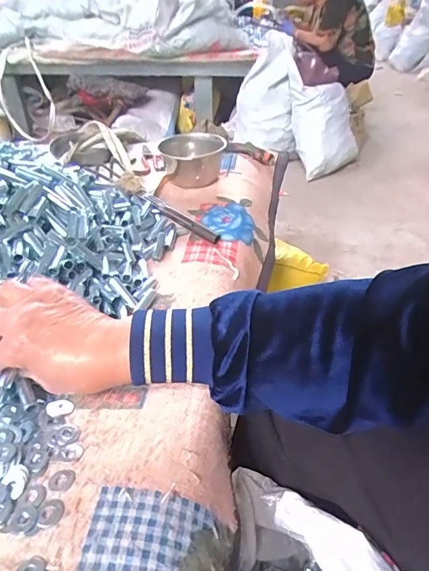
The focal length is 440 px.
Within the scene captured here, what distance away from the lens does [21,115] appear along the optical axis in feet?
8.236

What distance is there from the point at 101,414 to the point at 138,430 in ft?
0.134

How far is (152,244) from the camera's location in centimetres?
61.9

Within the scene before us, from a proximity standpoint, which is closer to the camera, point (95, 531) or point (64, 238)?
point (95, 531)

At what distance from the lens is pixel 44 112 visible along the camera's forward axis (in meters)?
2.604

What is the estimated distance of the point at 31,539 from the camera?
0.297 meters

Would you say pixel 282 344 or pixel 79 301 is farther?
pixel 79 301

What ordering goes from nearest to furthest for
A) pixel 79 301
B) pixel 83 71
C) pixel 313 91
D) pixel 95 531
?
pixel 95 531 < pixel 79 301 < pixel 313 91 < pixel 83 71

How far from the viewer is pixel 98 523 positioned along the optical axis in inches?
11.80

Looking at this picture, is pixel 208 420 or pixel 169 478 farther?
pixel 208 420

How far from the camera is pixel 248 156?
2.904ft

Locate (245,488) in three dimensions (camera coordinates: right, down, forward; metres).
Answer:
(0.031, 0.205, 0.439)

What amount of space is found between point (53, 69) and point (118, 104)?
0.464 meters

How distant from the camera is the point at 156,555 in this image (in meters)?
0.283

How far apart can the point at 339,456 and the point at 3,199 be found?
0.451 metres

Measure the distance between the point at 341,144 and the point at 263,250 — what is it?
173.4 cm

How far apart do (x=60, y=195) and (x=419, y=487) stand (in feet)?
1.630

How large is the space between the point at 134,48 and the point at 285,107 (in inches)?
33.48

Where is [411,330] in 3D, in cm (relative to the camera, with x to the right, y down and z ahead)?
(13.1, 3.0, 28.9)

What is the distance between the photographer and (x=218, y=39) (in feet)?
7.428

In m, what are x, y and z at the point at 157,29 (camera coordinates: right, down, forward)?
(-0.279, -1.247, 2.119)

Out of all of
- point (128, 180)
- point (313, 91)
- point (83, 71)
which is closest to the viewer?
point (128, 180)

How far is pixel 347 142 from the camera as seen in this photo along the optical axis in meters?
2.203
